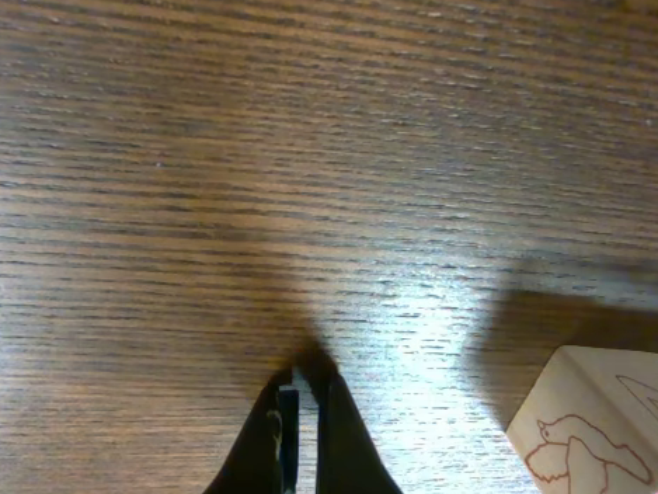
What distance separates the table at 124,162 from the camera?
It's about 2.7 in away.
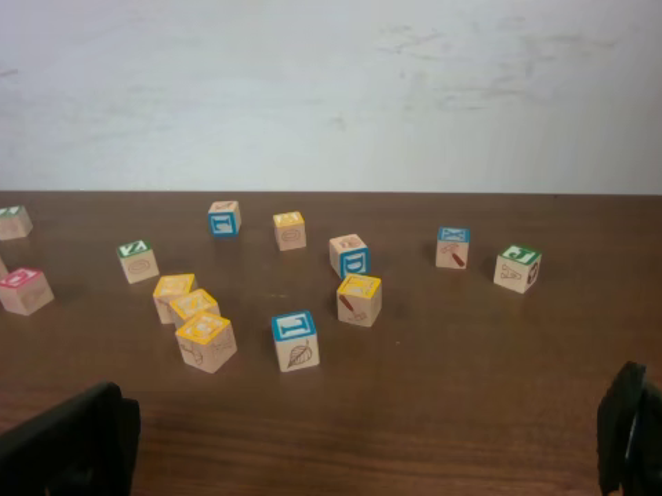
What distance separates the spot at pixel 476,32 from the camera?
It's about 20.4 in away.
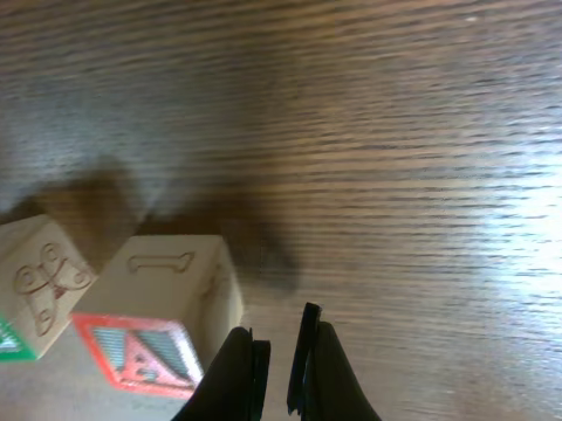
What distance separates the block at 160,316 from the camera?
It's about 3.2 in away.
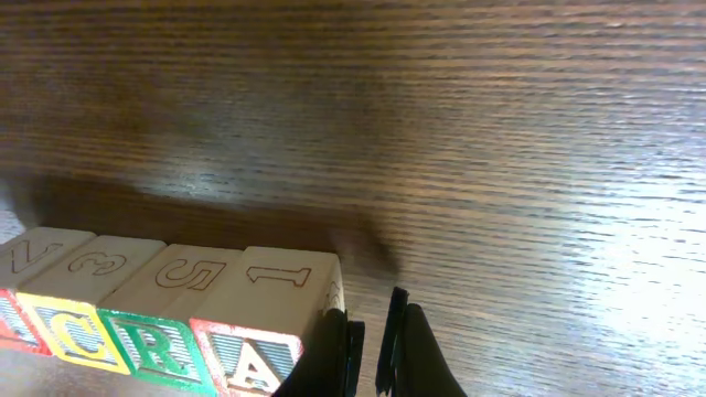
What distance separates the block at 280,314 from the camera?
It's about 3.3 in away.
